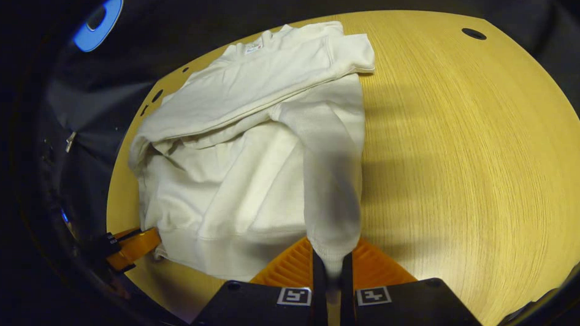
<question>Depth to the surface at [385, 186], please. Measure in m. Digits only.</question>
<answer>0.160</answer>
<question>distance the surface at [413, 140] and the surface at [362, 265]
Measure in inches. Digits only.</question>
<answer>5.6</answer>
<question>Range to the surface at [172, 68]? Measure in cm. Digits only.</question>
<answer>52.0</answer>
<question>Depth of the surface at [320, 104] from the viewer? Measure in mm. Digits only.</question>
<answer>173</answer>
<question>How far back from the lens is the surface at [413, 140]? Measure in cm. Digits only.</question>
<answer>16.5</answer>
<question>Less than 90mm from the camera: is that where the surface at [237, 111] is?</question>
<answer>no</answer>
